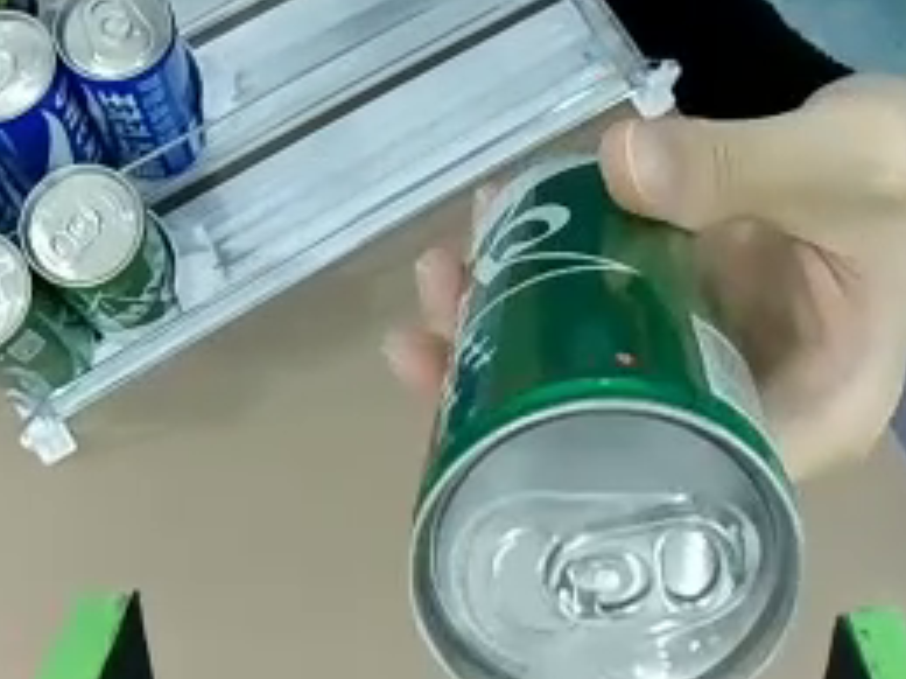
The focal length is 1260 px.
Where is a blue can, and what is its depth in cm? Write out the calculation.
Position in the image: (124, 40)
Opposite edges: (89, 100), (192, 54)
Size in pixels = √((192 − 89)² + (100 − 54)²) = 113 px
True size ≈ 5.0 cm
Distance from the camera = focal length × true size ÷ size in pixels = 1260 × 5.0 ÷ 113 = 55.8 cm
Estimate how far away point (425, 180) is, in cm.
64.9
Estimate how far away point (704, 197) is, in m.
0.237
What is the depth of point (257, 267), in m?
0.632
